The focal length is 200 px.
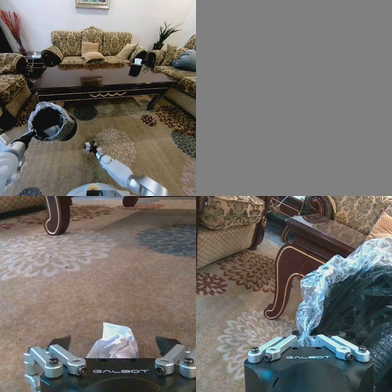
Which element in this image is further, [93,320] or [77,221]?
[77,221]

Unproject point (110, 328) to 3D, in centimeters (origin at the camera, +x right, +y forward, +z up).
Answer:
(1.4, 22.8, -3.9)

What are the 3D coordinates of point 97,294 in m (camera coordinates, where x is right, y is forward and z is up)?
(-0.001, 0.352, -0.001)

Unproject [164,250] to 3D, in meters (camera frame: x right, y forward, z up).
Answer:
(0.173, 0.521, 0.114)

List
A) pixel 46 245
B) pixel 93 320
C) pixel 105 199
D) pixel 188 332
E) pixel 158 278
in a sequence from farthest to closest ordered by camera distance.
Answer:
1. pixel 105 199
2. pixel 46 245
3. pixel 158 278
4. pixel 93 320
5. pixel 188 332

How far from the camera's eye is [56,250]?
583mm

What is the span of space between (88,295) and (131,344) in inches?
6.39

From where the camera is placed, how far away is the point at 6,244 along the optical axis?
0.688 meters

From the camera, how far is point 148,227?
745mm

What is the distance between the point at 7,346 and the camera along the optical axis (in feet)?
0.842

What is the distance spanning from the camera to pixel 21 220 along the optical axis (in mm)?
1076

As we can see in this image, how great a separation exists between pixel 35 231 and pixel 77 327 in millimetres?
659

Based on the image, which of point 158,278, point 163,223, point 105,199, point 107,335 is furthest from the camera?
point 105,199

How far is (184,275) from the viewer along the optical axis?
0.389 m

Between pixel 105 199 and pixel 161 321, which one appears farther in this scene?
pixel 105 199

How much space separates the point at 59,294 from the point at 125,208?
98.2 centimetres

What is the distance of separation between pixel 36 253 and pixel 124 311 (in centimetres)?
37.1

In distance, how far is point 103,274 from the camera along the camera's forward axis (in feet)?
1.378

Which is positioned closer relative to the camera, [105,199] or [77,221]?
[77,221]

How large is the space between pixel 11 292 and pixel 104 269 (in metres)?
0.194

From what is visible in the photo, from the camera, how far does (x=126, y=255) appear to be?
0.504 metres

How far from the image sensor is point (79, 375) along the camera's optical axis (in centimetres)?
12.5

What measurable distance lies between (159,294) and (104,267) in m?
0.156
